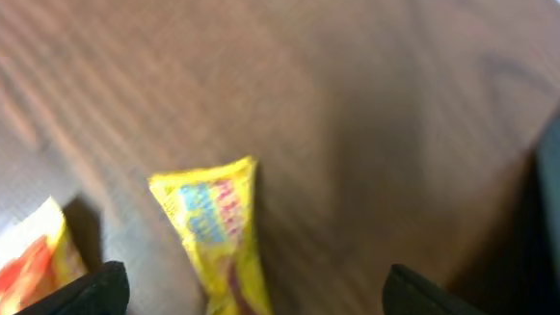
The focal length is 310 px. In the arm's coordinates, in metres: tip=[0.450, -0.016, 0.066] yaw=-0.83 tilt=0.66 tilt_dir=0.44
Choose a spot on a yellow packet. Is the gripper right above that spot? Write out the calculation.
Yellow packet: at (218, 237)
Where the gripper would land: (227, 261)
Offset right in the image: about -0.005 m
Offset up in the image: about 0.011 m
Image right, in the arm's axes = (cos(yaw), sin(yaw)) = (cos(-0.83), sin(-0.83)) = (0.675, -0.738)
Image up, in the arm's axes = (-sin(yaw), cos(yaw)) = (0.738, 0.675)
Move = offset right * image right + offset up * image up = -0.005 * (0.675, -0.738) + 0.011 * (0.738, 0.675) = (0.005, 0.011) m
Target = tip + move = (0.450, -0.016) + (0.005, 0.011) = (0.455, -0.005) m
Length of the move = sqrt(0.005^2 + 0.011^2) = 0.012 m
Lined up (within 0.02 m)? 0.012 < 0.02, so yes
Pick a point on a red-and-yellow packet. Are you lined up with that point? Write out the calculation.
Red-and-yellow packet: at (1, 275)
Where the gripper would land: (227, 261)
Offset right in the image: about -0.090 m
Offset up in the image: about -0.004 m
Image right, in the arm's axes = (cos(yaw), sin(yaw)) = (cos(-0.83), sin(-0.83)) = (0.675, -0.738)
Image up, in the arm's axes = (-sin(yaw), cos(yaw)) = (0.738, 0.675)
Move = offset right * image right + offset up * image up = -0.090 * (0.675, -0.738) + (-0.004) * (0.738, 0.675) = (-0.064, 0.064) m
Target = tip + move = (0.450, -0.016) + (-0.064, 0.064) = (0.386, 0.048) m
Length of the move = sqrt((-0.064)^2 + 0.064^2) = 0.091 m
Lined up (within 0.02 m)? 0.091 >= 0.02, so no
